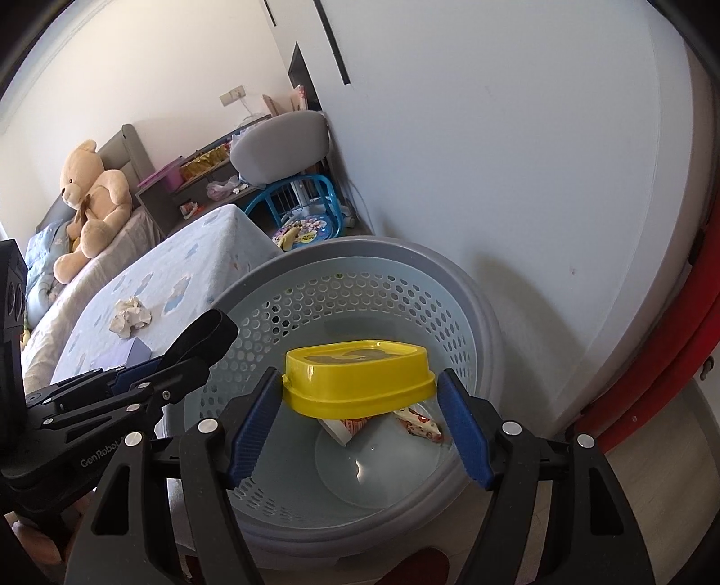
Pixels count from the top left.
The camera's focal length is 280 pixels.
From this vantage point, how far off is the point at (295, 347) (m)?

0.324 m.

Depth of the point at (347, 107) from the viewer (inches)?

19.8 in.

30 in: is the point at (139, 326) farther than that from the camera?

No.

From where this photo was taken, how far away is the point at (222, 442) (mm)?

67 mm.

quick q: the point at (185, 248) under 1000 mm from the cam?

Yes.

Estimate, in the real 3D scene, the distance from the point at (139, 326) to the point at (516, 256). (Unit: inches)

19.5 in.

